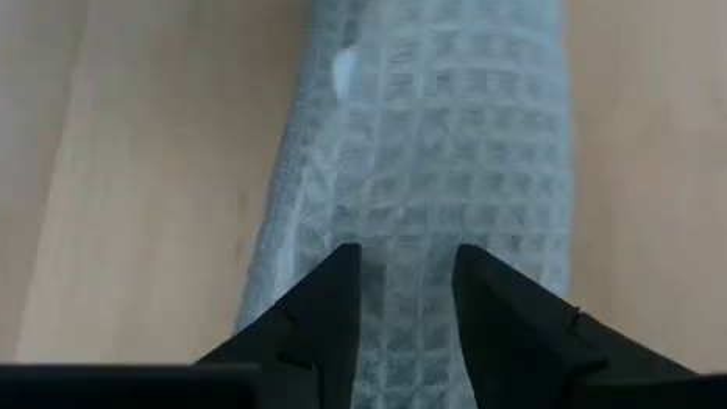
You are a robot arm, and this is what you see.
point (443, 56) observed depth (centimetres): 10.6
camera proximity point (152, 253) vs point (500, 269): point (500, 269)
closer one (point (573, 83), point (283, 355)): point (283, 355)
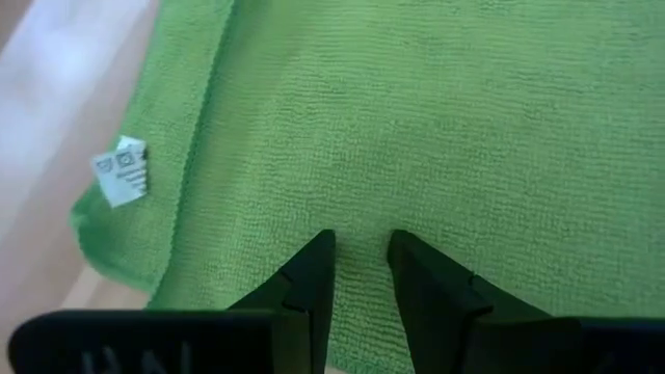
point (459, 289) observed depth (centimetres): 6.6
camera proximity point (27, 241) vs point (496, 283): point (496, 283)
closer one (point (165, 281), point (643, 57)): point (643, 57)
